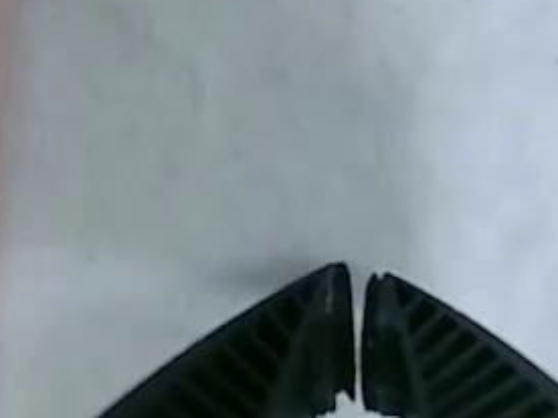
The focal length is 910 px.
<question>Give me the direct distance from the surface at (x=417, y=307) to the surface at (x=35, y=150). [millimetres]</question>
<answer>53</answer>
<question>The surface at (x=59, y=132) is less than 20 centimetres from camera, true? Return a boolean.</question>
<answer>True</answer>
